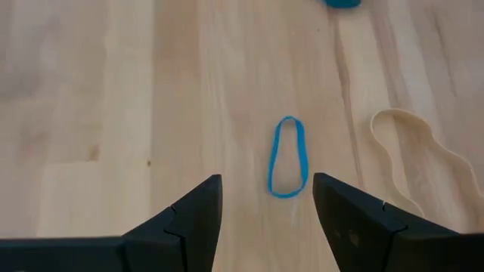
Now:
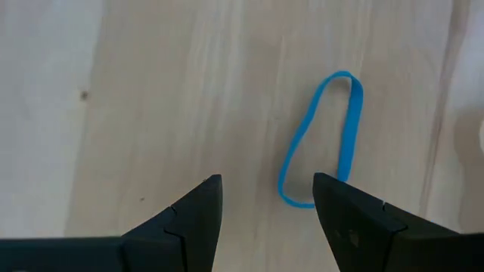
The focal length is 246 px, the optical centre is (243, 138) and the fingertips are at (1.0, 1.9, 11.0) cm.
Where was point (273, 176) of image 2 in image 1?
[264, 185]
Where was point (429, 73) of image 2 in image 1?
[337, 107]
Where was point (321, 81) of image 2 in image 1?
[277, 123]
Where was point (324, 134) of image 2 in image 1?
[288, 154]
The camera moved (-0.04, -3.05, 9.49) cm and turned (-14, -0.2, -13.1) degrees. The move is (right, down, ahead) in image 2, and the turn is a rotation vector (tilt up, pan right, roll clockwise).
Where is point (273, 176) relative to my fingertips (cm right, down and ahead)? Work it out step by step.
In image 1: (264, 185)
Lens distortion: small
With the camera's turn undone = (264, 185) rotated by (14, 0.2, 13.1) degrees = (260, 128)
Parallax in y = 128 − 176 = -48 px
Pixels from centre = 128 − 138 = -10 px
Depth = (focal length × move down − pixels from centre × move ahead) ÷ parallax = (246 × (-3.05) − (-10) × 9.49) ÷ (-48) = (-750.3 − (-94.9)) ÷ (-48) = -655.4 ÷ (-48) = 13.7 cm
Right of the camera = (x − centre x) × depth ÷ focal length = (273 − 243) × 13.7 ÷ 246 = 1.7 cm
Down from the camera = (y − centre y) × depth ÷ focal length = (176 − 138) × 13.7 ÷ 246 = 2.1 cm
Offset = (right, down, depth) − fingertips = (1.7, 2.1, 13.7) − (1.0, 1.9, 11.0) = (0.7, 0.2, 2.7) cm
Is that point where the fingertips would close? no
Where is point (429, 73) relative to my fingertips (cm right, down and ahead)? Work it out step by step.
In image 1: (337, 107)
Lens distortion: small
With the camera's turn undone = (337, 107) rotated by (14, 0.2, 13.1) degrees = (355, 67)
Parallax in x = 355 − 429 = -74 px
Pixels from centre = 355 − 243 = 112 px
Depth = (focal length × move right − pixels from centre × move ahead) ÷ parallax = (246 × (-0.04) − 112 × 9.49) ÷ (-74) = (-9.84 − 1062.88) ÷ (-74) = -1072.72 ÷ (-74) = 14.5 cm
Right of the camera ≈ 11.1 cm
Down from the camera ≈ -3.9 cm
Offset = (right, down, depth) − fingertips = (11.1, -3.9, 14.5) − (1.0, 1.9, 11.0) = (10.1, -5.8, 3.5) cm
Is that point where the fingertips would close? no
